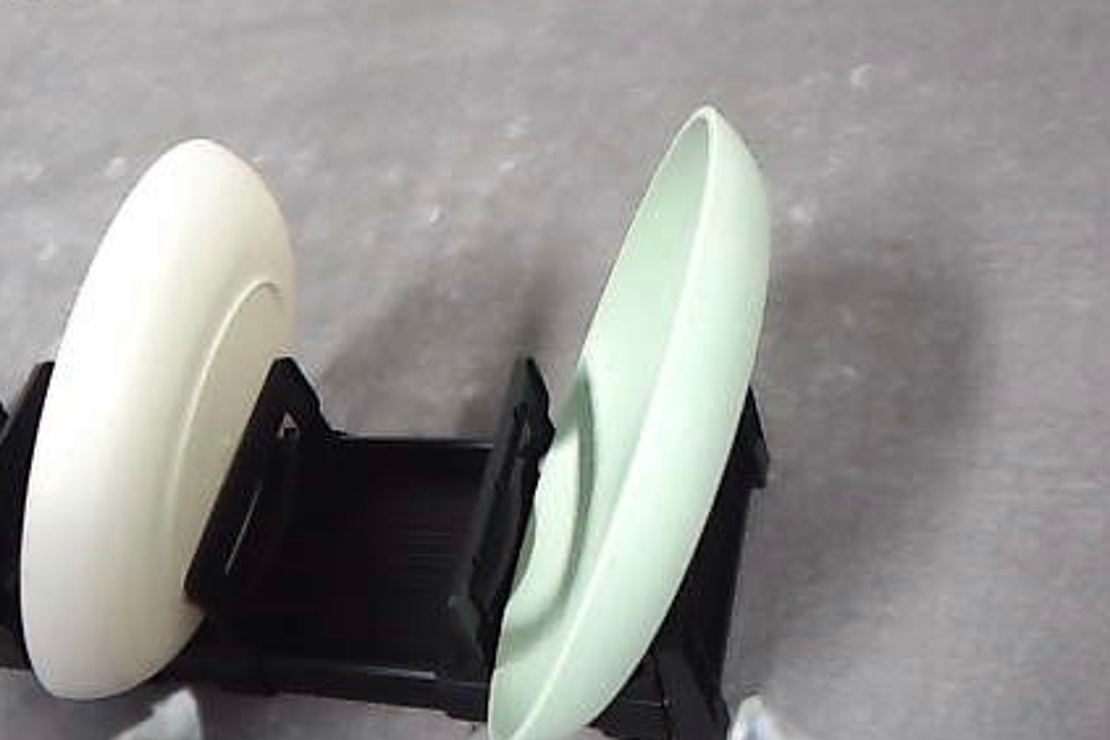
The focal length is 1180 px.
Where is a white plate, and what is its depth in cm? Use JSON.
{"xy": [179, 326], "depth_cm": 34.4}
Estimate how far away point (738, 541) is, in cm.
43.0
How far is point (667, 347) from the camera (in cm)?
26.3
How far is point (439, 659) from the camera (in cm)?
44.1
